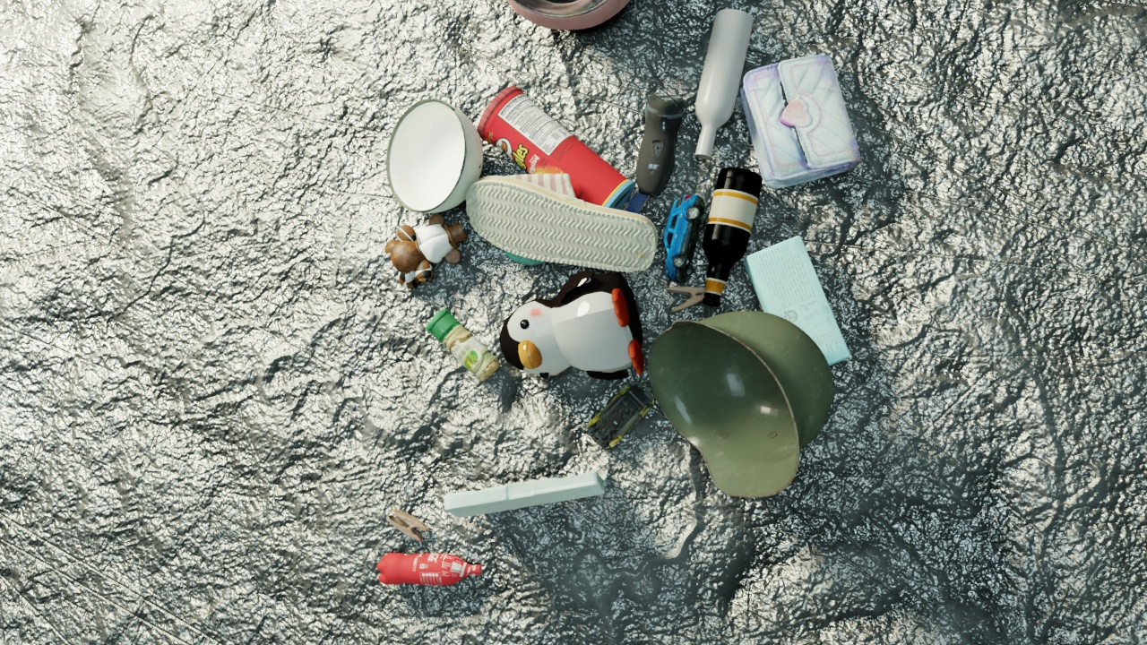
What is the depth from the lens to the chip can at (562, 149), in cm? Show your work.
Opposite edges: (491, 101), (622, 207)
Real span across the line of sight ≈ 22.9 cm
Span in pixels = √((622 − 491)² + (207 − 101)²) = 169 px
Focal length ≈ 820 px
Distance = focal length × real span / span in pixels = 820 × 22.9 / 169 = 111.1 cm
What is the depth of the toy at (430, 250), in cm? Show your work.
Opposite edges: (392, 263), (465, 230)
Real span across the line of sight ≈ 11.2 cm
Span in pixels = √((465 − 392)² + (263 − 230)²) = 80 px
Distance = focal length × real span / span in pixels = 820 × 11.2 / 80 = 114.8 cm
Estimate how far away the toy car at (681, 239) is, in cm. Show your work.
Opposite edges: (693, 194), (668, 279)
Real span across the line of sight ≈ 11.9 cm
Span in pixels = √((693 − 668)² + (279 − 194)²) = 89 px
Distance = focal length × real span / span in pixels = 820 × 11.9 / 89 = 109.6 cm
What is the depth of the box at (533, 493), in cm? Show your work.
Opposite edges: (444, 507), (604, 481)
Real span across the line of sight ≈ 20.9 cm
Span in pixels = √((604 − 444)² + (507 − 481)²) = 162 px
Distance = focal length × real span / span in pixels = 820 × 20.9 / 162 = 105.8 cm
